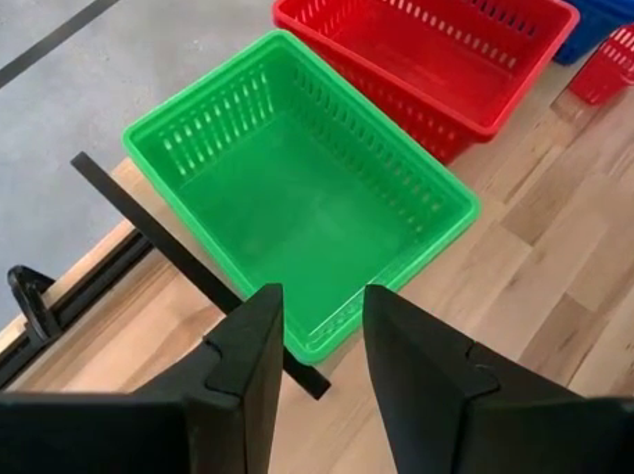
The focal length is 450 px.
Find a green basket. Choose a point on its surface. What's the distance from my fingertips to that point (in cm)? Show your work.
Where the fingertips would meet: pixel (332, 307), depth ≈ 11.0 cm
Green basket: pixel (301, 196), depth ≈ 28.9 cm
Ahead = object depth - fingertip depth = 28.9 - 11.0 = 17.9 cm
Right of the fingertips ≈ -0.3 cm
Down from the fingertips ≈ -4.0 cm
Straight-line distance = √(ahead² + right² + down²) = √(17.9² + (-0.3)² + (-4.0)²) = 18.3 cm
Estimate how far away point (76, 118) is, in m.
1.551
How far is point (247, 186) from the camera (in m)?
0.292
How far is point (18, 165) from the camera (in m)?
1.486
